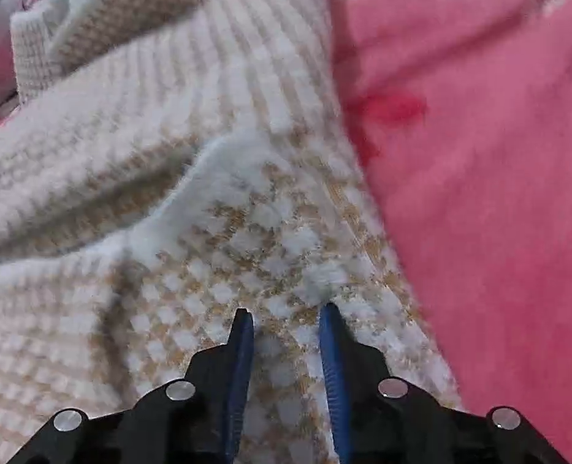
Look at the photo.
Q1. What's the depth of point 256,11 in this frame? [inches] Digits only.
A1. 8.1

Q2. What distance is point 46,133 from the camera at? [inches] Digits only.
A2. 8.0

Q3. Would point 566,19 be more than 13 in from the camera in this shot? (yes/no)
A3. No

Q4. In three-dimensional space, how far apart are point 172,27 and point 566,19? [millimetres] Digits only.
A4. 281

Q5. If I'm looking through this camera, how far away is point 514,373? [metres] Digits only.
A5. 0.093

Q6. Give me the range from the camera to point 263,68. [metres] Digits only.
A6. 0.169

